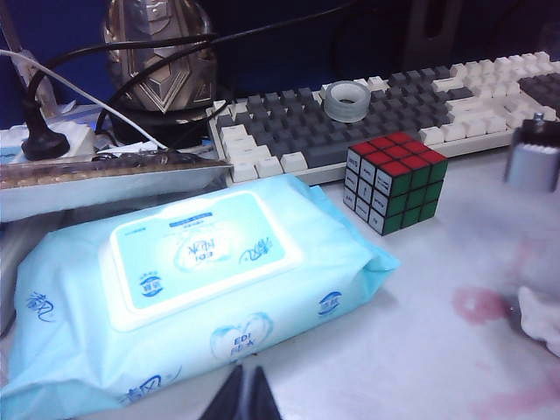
(1) When you look at this photo, can you tell me which of the two, point column 542, row 273 or point column 426, row 227, is positioned farther away from the camera that took it?
Solution: point column 426, row 227
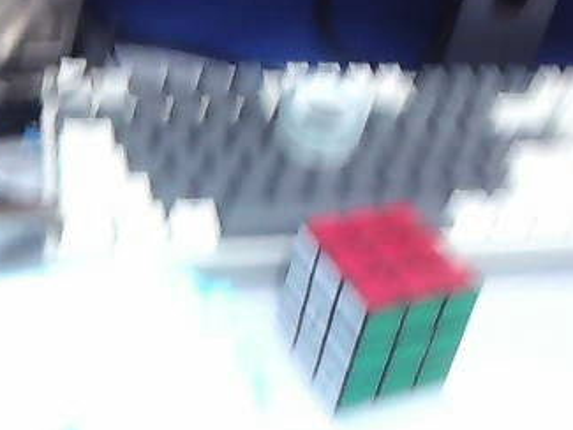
(2) When you look at this photo, can you tell me which of the two, point column 92, row 51 or point column 344, row 423, is positioned farther away from the camera that took it?
Solution: point column 92, row 51
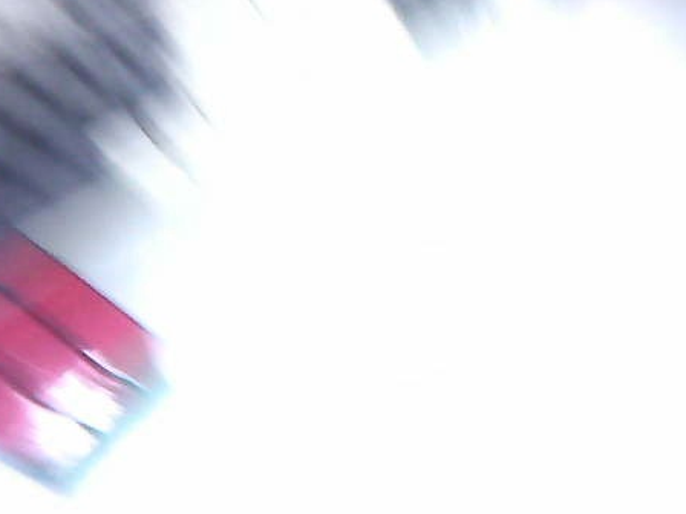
(3) When you look at this photo, can you tell me which of the two, point column 209, row 98 or point column 5, row 377, is positioned farther away from the camera that took it?
Solution: point column 209, row 98
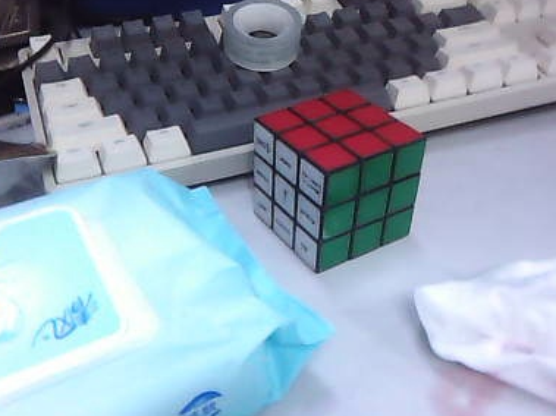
(4) When you look at this photo, can you tell me which of the two, point column 388, row 387 or point column 468, row 173, is positioned farther away from the camera that took it?
Solution: point column 468, row 173
